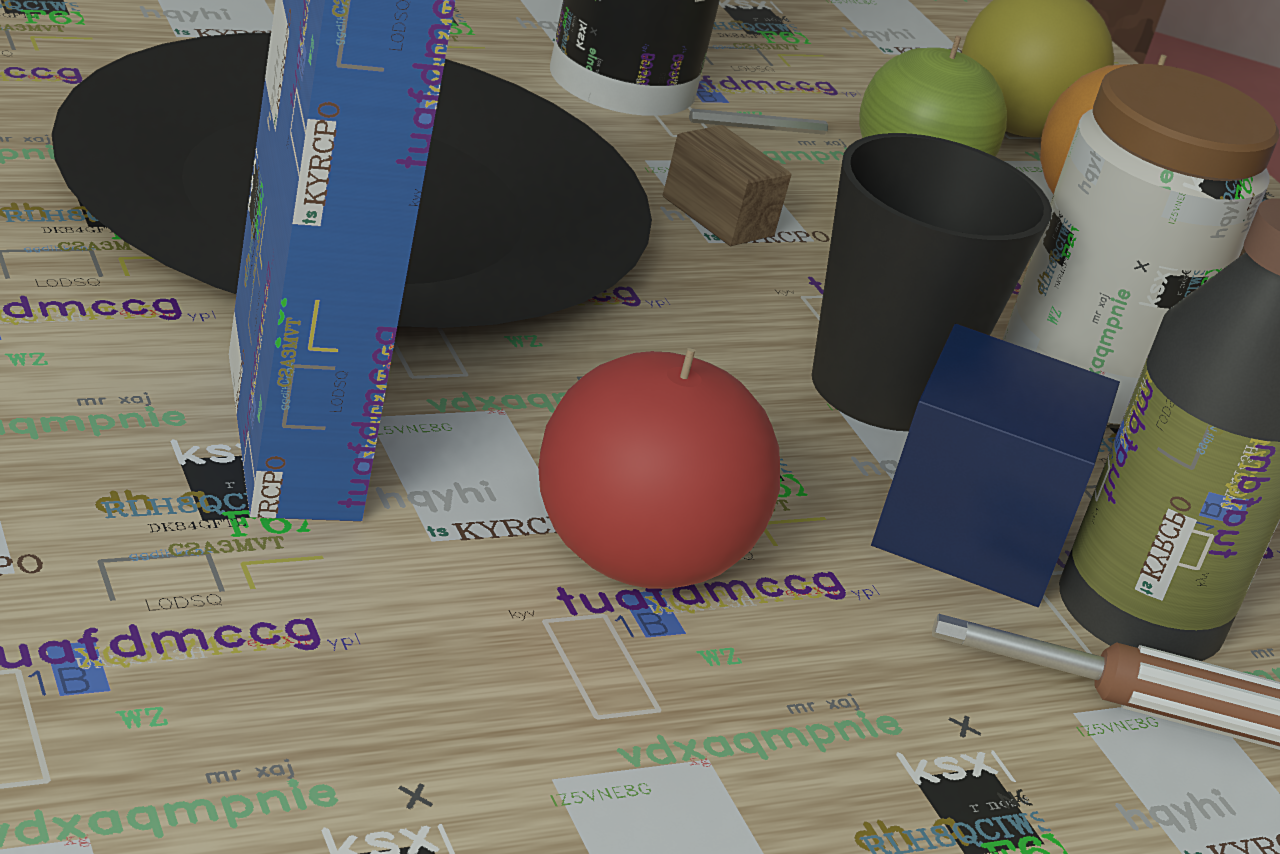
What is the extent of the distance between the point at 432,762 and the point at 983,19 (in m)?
0.561

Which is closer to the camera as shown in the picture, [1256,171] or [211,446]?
[211,446]

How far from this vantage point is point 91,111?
882 millimetres

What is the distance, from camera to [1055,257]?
0.853 m

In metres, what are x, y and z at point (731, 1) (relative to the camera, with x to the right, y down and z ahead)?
(0.047, -0.219, 1.158)

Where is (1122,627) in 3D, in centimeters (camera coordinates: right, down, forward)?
(16.1, 6.7, 75.0)

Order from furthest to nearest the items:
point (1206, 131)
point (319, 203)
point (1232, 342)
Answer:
1. point (1206, 131)
2. point (1232, 342)
3. point (319, 203)

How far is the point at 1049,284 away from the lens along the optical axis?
2.814 ft

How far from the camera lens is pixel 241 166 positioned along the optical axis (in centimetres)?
89.4

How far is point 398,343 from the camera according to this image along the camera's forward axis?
81.8 centimetres

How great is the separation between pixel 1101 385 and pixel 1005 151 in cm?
32.0

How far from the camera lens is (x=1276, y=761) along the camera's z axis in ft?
2.367

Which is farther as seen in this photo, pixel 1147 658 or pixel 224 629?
pixel 1147 658

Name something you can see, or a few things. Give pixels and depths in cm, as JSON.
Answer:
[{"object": "block", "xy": [995, 464], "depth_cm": 74.3}]

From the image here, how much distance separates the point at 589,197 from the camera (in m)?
0.917

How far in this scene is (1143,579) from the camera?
2.423 feet

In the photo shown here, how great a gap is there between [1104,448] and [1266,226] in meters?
0.187

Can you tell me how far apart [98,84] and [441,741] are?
37.6cm
